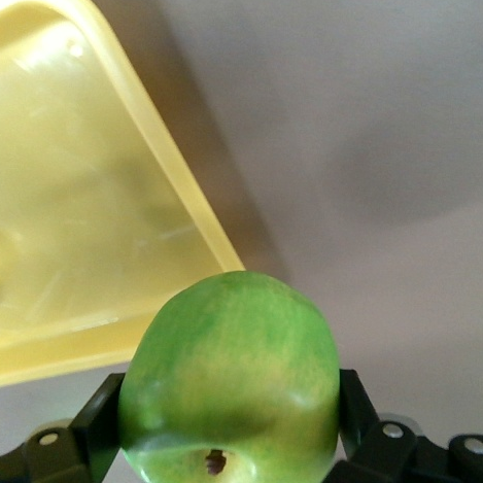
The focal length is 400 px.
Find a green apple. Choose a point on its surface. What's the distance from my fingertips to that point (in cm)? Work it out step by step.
Where the fingertips would meet: pixel (232, 382), depth ≈ 16.4 cm
Green apple: pixel (232, 379), depth ≈ 11.4 cm
Forward = object depth - fingertip depth = 11.4 - 16.4 = -5.0 cm
Right of the fingertips ≈ 0.3 cm
Down from the fingertips ≈ -1.9 cm
Distance = √(forward² + right² + down²) = √((-5.0)² + 0.3² + (-1.9)²) = 5.4 cm
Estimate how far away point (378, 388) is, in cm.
40.4
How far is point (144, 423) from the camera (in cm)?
11.8
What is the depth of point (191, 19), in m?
0.21
